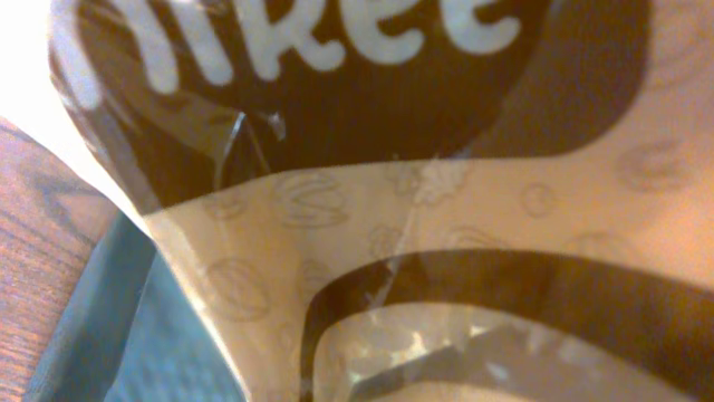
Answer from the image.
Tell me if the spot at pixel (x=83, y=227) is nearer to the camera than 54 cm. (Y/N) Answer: Y
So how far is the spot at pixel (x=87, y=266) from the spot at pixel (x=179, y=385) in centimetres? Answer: 14.9
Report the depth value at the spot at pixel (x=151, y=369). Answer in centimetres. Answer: 35.1
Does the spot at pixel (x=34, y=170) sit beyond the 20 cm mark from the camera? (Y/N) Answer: Y
